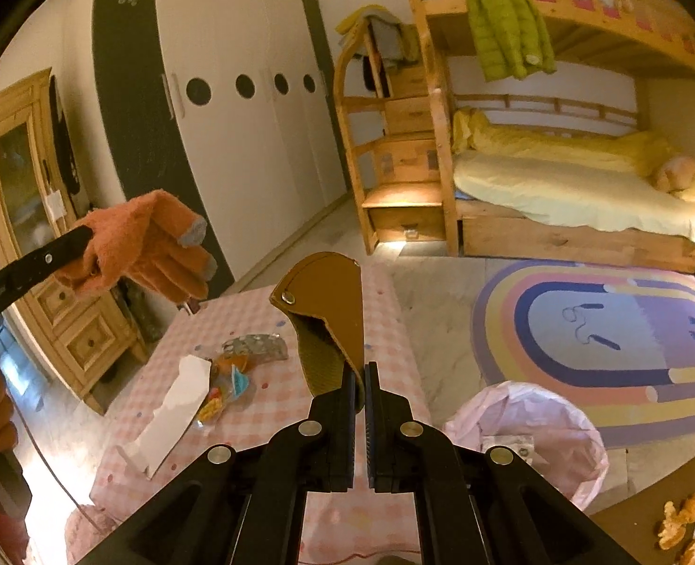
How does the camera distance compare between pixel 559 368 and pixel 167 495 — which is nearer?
pixel 167 495

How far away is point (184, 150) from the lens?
3.666 ft

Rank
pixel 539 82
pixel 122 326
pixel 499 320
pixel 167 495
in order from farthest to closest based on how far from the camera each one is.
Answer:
1. pixel 539 82
2. pixel 122 326
3. pixel 499 320
4. pixel 167 495

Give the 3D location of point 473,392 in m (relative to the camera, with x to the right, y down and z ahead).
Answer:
(0.349, 0.303, 0.710)

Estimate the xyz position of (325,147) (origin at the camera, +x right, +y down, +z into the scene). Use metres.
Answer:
(-0.192, -1.118, 2.223)

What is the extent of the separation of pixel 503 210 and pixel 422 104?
3.294ft

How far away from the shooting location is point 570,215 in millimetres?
957

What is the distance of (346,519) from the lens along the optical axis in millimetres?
186

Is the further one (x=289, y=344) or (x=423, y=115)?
(x=423, y=115)

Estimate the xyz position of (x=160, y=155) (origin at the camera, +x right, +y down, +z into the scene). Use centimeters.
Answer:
(-83.3, -57.6, 100.4)

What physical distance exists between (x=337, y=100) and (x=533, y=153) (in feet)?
4.633

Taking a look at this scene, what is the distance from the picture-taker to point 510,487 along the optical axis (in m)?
0.049

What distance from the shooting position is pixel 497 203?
1097 millimetres

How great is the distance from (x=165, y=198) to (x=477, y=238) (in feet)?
4.268

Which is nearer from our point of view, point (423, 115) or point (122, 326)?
point (122, 326)

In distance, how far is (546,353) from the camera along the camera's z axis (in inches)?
28.91

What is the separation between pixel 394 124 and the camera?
1.756 meters

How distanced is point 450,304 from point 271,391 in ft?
2.858

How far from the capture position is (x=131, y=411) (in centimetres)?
34.2

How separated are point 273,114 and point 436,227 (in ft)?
4.150

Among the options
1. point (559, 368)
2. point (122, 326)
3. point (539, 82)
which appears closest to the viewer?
point (559, 368)

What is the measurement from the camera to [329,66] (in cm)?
212.5

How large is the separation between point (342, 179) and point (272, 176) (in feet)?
3.056
